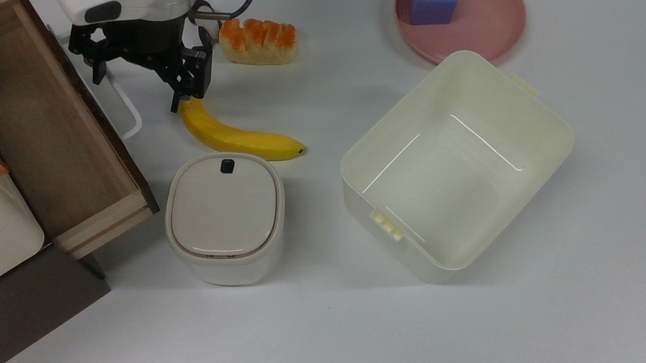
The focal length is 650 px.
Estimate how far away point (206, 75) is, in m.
0.718
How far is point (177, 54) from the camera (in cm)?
67.6
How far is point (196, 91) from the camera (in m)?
0.711
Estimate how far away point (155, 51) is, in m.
0.645
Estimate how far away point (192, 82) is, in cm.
70.1
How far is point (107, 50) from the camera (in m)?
0.686
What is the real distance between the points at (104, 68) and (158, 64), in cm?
10.1
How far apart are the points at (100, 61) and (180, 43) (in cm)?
9.9
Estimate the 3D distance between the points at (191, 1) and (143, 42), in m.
0.065
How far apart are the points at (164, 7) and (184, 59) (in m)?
0.105
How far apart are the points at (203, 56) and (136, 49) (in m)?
0.073
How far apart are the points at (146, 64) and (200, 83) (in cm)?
5.9
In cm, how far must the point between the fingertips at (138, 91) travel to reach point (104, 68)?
4.5
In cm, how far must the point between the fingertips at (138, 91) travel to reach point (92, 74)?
5.3
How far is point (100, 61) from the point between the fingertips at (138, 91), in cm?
6.3
